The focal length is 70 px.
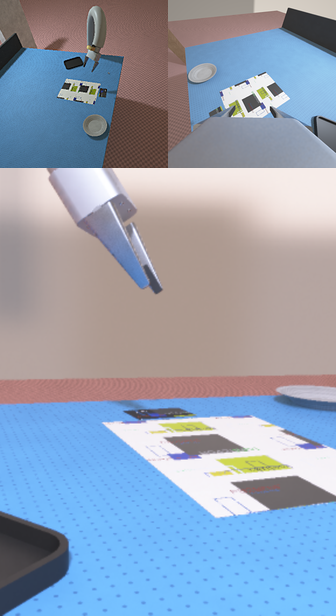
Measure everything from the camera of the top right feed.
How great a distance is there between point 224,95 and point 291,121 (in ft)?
1.072

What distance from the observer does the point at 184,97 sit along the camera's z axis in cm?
94.3

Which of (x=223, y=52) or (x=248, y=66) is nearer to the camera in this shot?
(x=248, y=66)

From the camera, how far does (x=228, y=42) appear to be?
0.610 metres

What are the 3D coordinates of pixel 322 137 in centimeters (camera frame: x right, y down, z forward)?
(26.7, 20.3, 24.6)

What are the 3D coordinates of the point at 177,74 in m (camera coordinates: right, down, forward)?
(-1.329, -0.175, 1.168)

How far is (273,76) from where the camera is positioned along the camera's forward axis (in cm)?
40.5

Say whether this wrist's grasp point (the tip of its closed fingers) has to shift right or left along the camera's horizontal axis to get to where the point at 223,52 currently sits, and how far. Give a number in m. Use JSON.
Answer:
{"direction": "left", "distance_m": 0.231}

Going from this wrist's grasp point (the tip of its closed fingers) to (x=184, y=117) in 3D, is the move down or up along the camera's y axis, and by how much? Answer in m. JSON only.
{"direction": "down", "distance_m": 0.361}

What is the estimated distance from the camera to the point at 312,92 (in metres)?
0.354

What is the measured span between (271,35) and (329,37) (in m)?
0.503

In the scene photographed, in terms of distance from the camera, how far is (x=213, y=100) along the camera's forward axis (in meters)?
0.312

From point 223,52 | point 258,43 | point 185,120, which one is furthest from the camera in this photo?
point 185,120

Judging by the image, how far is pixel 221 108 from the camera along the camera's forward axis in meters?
0.293

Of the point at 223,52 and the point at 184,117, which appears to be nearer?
the point at 223,52

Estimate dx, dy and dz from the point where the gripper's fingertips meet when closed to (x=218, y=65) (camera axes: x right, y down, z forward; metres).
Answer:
(-0.231, -0.181, 0.298)

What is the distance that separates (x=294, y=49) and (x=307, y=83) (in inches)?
14.53

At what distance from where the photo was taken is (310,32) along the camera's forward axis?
2.159ft

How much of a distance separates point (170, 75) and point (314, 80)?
1969 millimetres

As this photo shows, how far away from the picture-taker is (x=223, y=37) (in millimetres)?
1965

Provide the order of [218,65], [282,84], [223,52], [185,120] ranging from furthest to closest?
[185,120] → [223,52] → [218,65] → [282,84]

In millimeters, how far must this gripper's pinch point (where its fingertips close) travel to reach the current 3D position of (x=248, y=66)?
346

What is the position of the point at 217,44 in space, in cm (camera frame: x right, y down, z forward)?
(-30.5, -35.0, 58.4)

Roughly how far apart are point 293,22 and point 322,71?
0.687 metres

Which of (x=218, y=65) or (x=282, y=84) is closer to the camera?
(x=282, y=84)

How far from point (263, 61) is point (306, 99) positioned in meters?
0.343

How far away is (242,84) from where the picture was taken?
14.39 inches
